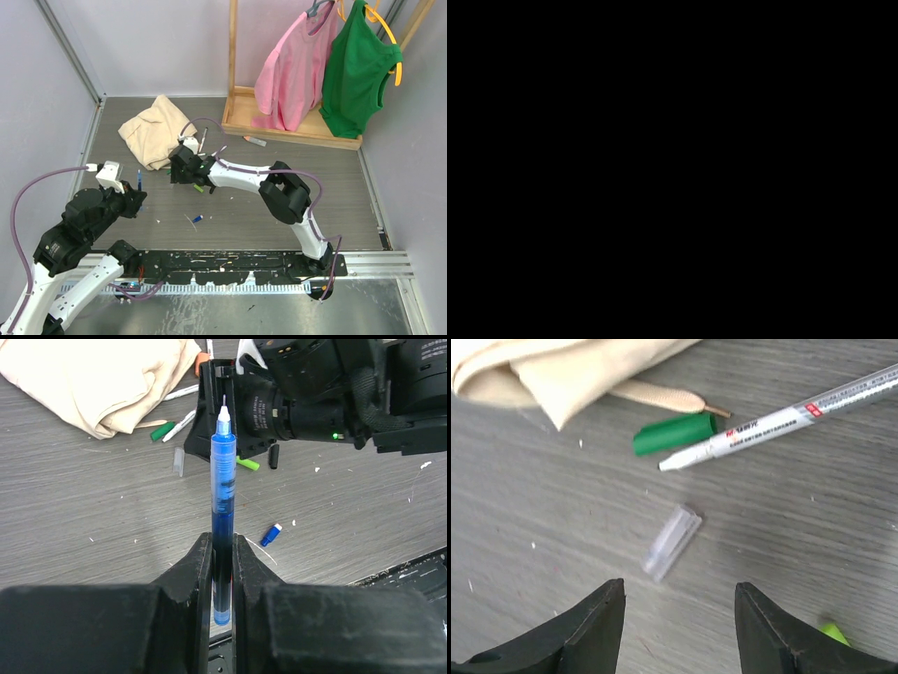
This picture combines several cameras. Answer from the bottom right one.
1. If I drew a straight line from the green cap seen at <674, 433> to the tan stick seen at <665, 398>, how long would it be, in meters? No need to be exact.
0.02 meters
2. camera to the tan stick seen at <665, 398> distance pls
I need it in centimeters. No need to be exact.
19 centimeters
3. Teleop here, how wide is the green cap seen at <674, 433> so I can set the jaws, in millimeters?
14 millimeters
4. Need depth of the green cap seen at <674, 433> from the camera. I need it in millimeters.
182 millimeters
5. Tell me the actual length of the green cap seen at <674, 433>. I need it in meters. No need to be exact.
0.04 meters
